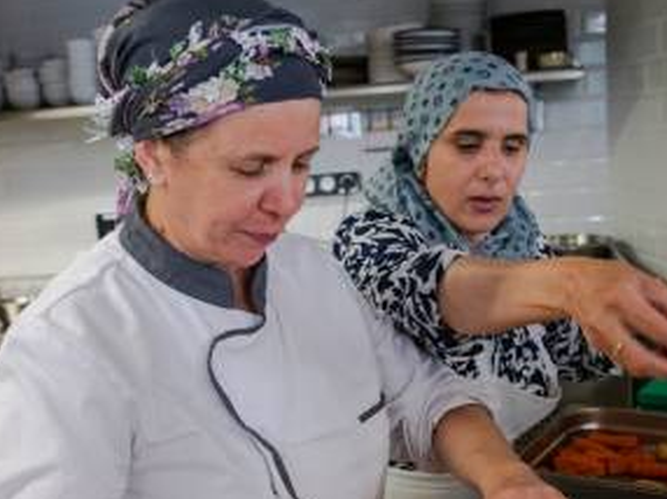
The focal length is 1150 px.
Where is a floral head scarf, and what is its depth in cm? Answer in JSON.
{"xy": [197, 66], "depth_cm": 99.0}
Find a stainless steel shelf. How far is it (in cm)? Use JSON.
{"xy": [332, 96], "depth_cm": 312.3}
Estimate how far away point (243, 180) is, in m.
1.03
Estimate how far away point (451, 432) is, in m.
1.29
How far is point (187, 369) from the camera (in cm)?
105.4
